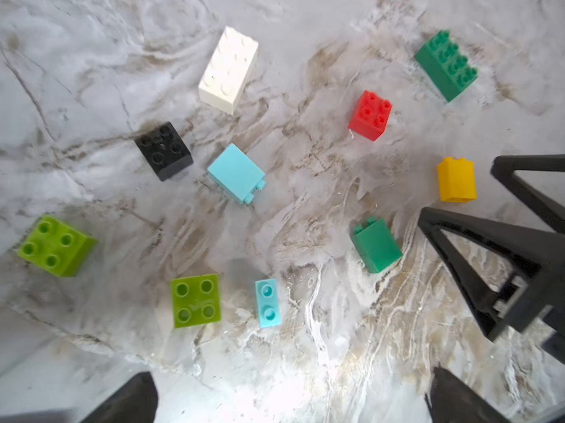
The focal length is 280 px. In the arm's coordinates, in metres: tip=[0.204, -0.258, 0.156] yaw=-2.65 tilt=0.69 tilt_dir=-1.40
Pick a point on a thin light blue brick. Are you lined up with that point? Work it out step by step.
Thin light blue brick: pixel (268, 302)
Going straight down, the gripper lands at: (249, 323)
Offset right in the picture ≈ 0.010 m
Offset up in the picture ≈ 0.019 m
Picture right, in the arm's axes = (cos(yaw), sin(yaw)) = (cos(-2.65), sin(-2.65)) = (-0.882, -0.472)
Picture up, in the arm's axes = (-sin(yaw), cos(yaw)) = (0.472, -0.882)
Move = offset right × picture right + offset up × picture up = 0.010 × (-0.882, -0.472) + 0.019 × (0.472, -0.882) = (0.000, -0.021) m
New position = tip + move = (0.204, -0.258) + (0.000, -0.021) = (0.204, -0.279) m
Distance to move = √(0.000² + (-0.021)²) = 0.021 m
Lined up (within 0.02 m)? 0.021 ≥ 0.02, so no
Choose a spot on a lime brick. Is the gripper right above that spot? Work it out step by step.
Lime brick: pixel (197, 300)
Going straight down, the gripper lands at: (249, 323)
Offset right in the picture ≈ -0.041 m
Offset up in the picture ≈ 0.022 m
Picture right, in the arm's axes = (cos(yaw), sin(yaw)) = (cos(-2.65), sin(-2.65)) = (-0.882, -0.472)
Picture up, in the arm's axes = (-sin(yaw), cos(yaw)) = (0.472, -0.882)
Move = offset right × picture right + offset up × picture up = -0.041 × (-0.882, -0.472) + 0.022 × (0.472, -0.882) = (0.047, 0.000) m
New position = tip + move = (0.204, -0.258) + (0.047, 0.000) = (0.251, -0.258) m
Distance to move = √(0.047² + 0.000²) = 0.047 m
Lined up (within 0.02 m)? 0.047 ≥ 0.02, so no
